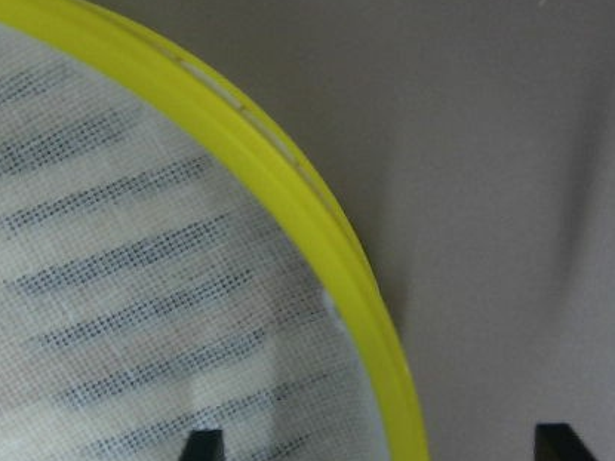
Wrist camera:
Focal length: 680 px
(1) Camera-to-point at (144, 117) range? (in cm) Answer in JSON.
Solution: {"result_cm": 14.5}
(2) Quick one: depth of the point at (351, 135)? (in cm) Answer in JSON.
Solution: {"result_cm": 17.1}
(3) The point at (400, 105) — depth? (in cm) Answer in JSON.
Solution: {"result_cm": 16.9}
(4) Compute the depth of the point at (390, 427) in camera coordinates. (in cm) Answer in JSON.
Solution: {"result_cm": 12.5}
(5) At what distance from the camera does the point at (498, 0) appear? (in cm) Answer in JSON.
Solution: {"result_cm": 16.4}
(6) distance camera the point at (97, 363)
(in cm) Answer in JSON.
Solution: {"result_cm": 15.8}
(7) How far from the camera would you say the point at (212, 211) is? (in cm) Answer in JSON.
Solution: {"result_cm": 15.0}
